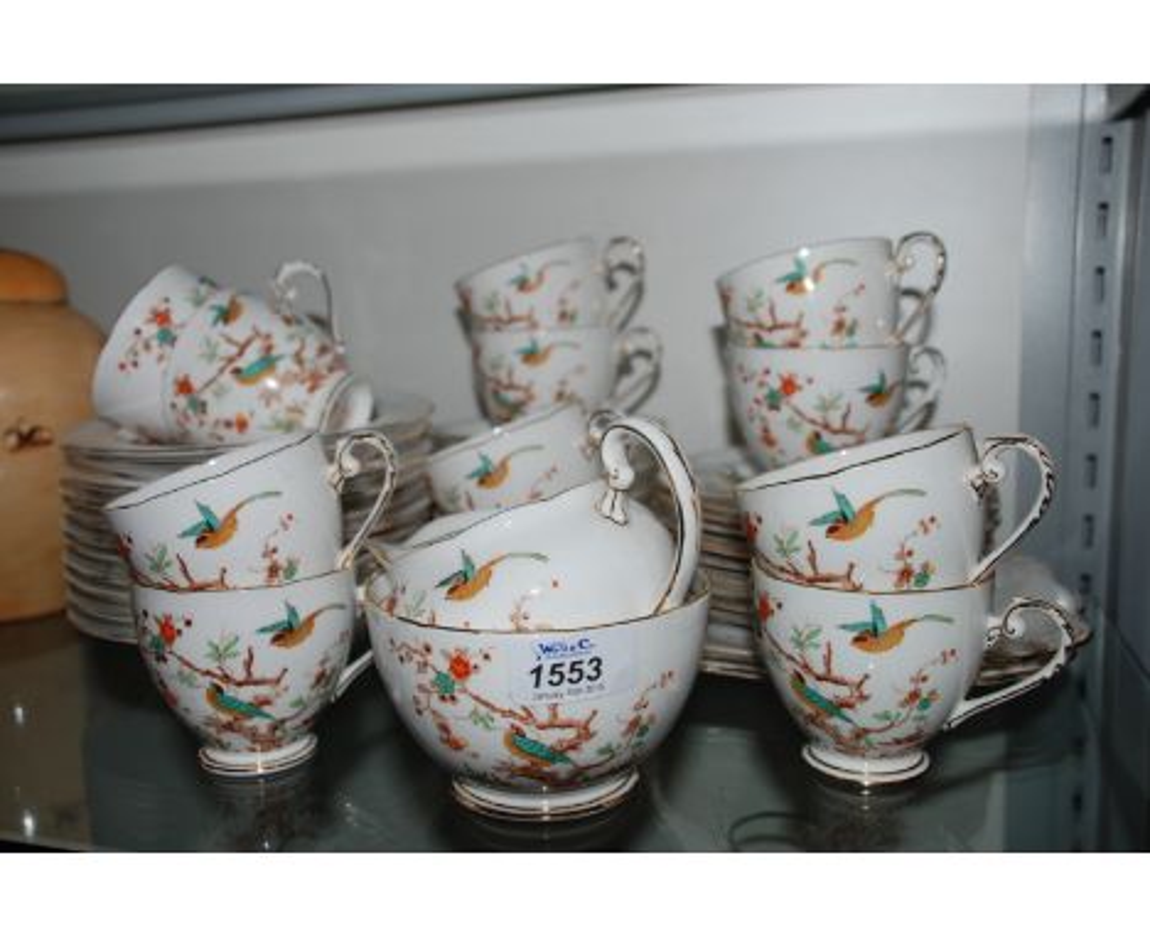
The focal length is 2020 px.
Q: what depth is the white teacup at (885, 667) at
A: Estimated at 0.684 metres.
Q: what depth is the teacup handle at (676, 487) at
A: Estimated at 0.665 metres.
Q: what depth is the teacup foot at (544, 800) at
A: Estimated at 0.688 metres.
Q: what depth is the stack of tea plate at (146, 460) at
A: Estimated at 0.823 metres.
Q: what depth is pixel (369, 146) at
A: Estimated at 0.960 metres.
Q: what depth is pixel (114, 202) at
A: Estimated at 1.017 metres.
